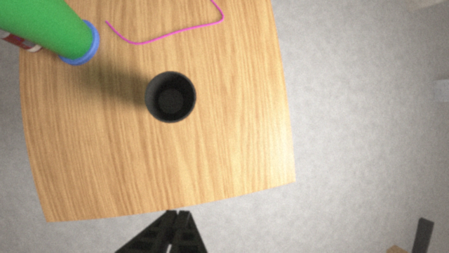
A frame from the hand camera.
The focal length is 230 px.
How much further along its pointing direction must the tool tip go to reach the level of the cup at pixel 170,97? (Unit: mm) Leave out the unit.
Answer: 313
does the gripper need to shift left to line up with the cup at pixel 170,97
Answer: yes
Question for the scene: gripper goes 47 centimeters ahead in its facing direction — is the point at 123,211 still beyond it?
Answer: no
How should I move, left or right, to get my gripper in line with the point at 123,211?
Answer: left
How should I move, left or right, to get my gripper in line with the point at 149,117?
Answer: left
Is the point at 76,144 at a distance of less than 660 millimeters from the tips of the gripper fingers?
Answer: yes
